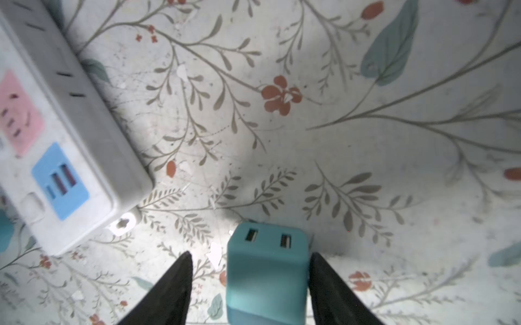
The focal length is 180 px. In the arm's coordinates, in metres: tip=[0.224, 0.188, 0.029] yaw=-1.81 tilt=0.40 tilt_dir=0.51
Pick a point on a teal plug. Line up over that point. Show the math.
Teal plug: at (266, 270)
Spot straight below the gripper: (248, 262)
Offset right in the picture ≈ 0.011 m
Offset up in the picture ≈ 0.003 m
Picture right, in the arm's axes = (cos(yaw), sin(yaw)) = (cos(-1.81), sin(-1.81)) = (-0.237, -0.972)
Picture up, in the arm's axes = (-sin(yaw), cos(yaw)) = (0.972, -0.237)
Move = offset right · picture right + offset up · picture up = 0.011 · (-0.237, -0.972) + 0.003 · (0.972, -0.237) = (0.000, -0.011) m
Target = tip + move = (0.224, 0.188) + (0.000, -0.011) = (0.224, 0.177) m
Length of the move = √(0.000² + (-0.011)²) = 0.011 m
Lined up already (within 0.02 m)? 0.011 < 0.02, so yes
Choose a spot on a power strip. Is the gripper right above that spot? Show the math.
Power strip: at (93, 157)
Spot straight below the gripper: (248, 262)
Offset right in the picture ≈ -0.082 m
Offset up in the picture ≈ 0.050 m
Picture right, in the arm's axes = (cos(yaw), sin(yaw)) = (cos(-1.81), sin(-1.81)) = (-0.237, -0.972)
Picture up, in the arm's axes = (-sin(yaw), cos(yaw)) = (0.972, -0.237)
Move = offset right · picture right + offset up · picture up = -0.082 · (-0.237, -0.972) + 0.050 · (0.972, -0.237) = (0.068, 0.068) m
Target = tip + move = (0.224, 0.188) + (0.068, 0.068) = (0.292, 0.256) m
Length of the move = √(0.068² + 0.068²) = 0.096 m
Lined up (within 0.02 m)? 0.096 ≥ 0.02, so no
